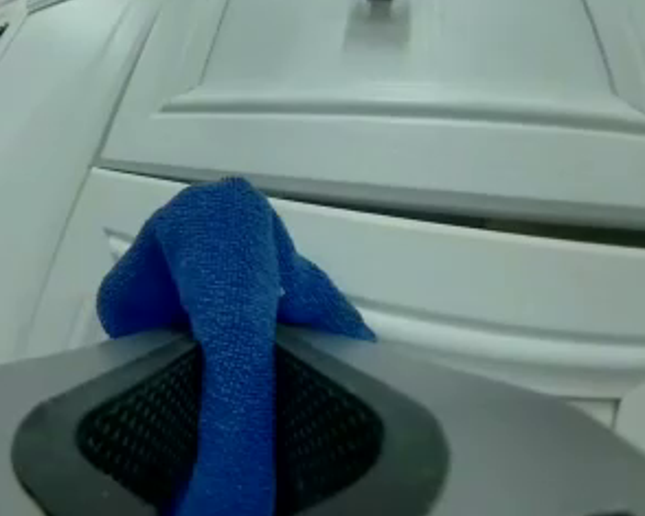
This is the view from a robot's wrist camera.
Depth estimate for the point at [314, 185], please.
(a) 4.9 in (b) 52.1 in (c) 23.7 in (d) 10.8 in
a
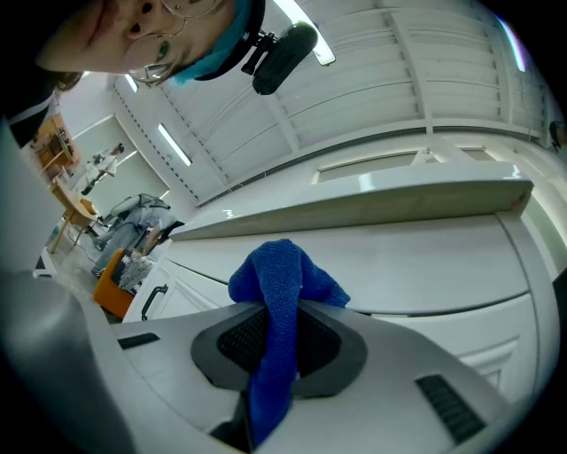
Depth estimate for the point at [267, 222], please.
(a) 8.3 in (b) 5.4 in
a
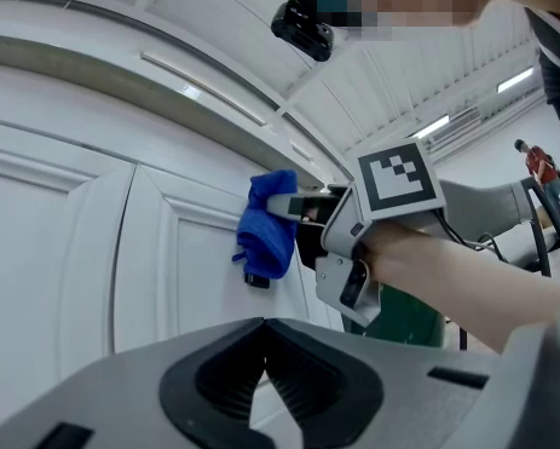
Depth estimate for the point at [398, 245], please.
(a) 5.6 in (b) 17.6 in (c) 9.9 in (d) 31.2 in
a
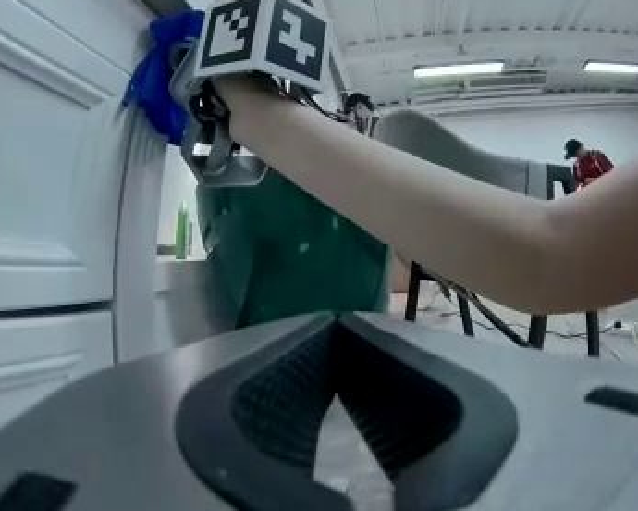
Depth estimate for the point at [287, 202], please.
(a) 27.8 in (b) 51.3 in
a
